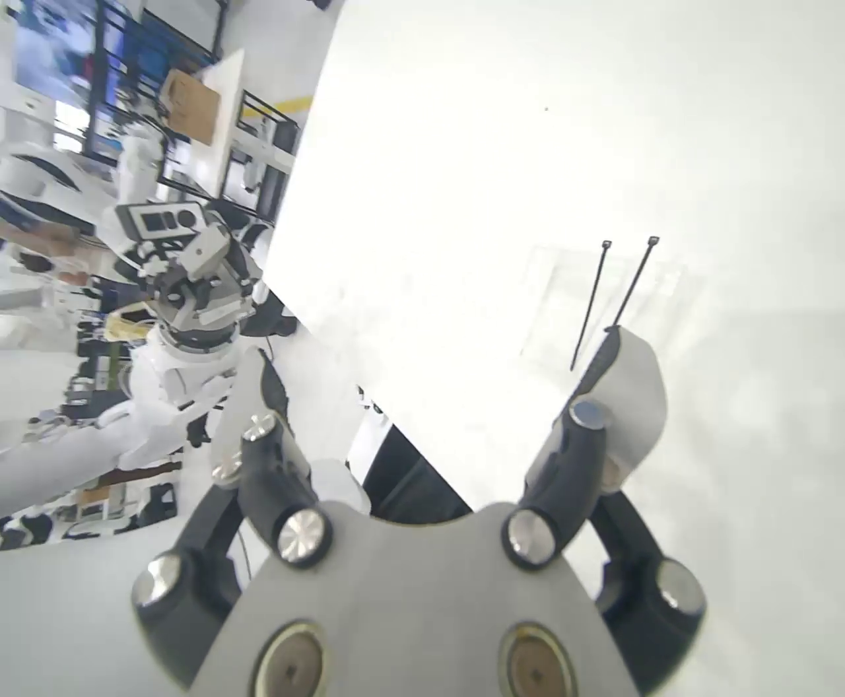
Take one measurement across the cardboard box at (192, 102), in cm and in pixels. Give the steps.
Physical size ~ 23.5 cm
Edge pixels: (179, 133), (201, 82)
Apparent size = sqrt((201 - 179)**2 + (133 - 82)**2) = 56 px
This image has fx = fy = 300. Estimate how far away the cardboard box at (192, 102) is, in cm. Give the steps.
Depth = focal length * physical size / apparent size = 300 * 23.5 / 56 = 125.9 cm
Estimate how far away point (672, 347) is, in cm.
20.1
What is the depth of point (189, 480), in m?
3.535
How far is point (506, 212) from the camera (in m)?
0.293
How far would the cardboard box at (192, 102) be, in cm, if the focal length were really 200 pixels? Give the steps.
Depth = focal length * physical size / apparent size = 200 * 23.5 / 56 = 83.9 cm
